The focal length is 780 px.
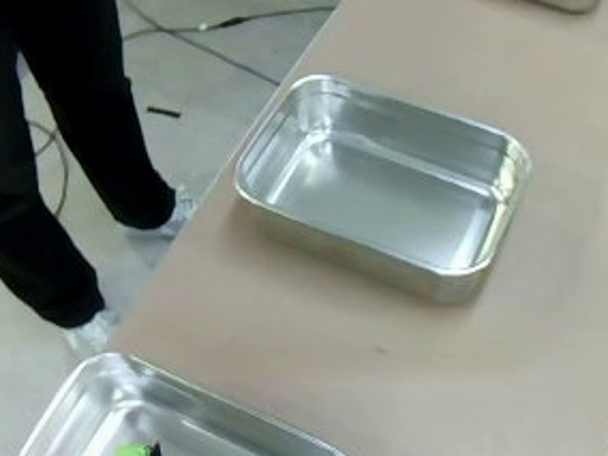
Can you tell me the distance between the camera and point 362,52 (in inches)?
26.00

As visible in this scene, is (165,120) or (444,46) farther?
(165,120)

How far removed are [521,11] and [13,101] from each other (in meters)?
0.698

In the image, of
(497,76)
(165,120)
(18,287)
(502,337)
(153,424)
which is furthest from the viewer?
(165,120)

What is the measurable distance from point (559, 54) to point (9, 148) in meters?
0.773

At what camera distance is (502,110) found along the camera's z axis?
2.028 feet

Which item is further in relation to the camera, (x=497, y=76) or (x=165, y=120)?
(x=165, y=120)

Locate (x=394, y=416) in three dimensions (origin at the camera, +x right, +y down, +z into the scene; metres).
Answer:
(0.057, 0.118, 0.476)

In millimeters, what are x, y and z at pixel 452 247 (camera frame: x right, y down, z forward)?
(105, 13, 540)

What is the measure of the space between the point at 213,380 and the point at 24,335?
1.194 meters

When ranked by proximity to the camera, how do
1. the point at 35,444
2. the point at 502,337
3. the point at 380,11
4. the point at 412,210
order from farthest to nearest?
the point at 380,11 → the point at 412,210 → the point at 502,337 → the point at 35,444

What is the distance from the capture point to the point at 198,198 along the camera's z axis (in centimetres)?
171.8

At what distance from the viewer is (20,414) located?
4.789 ft

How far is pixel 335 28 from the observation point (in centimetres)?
68.0

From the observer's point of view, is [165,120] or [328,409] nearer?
[328,409]

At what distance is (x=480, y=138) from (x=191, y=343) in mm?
246

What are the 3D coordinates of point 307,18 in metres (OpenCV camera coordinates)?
(0.007, -0.561, 2.029)

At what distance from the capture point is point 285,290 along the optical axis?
20.91 inches

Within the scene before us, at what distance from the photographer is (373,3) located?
697mm

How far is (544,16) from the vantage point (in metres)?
0.682

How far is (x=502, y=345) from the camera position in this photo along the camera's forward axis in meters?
0.500

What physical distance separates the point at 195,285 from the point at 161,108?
141.6 cm

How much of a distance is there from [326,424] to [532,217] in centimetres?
21.8
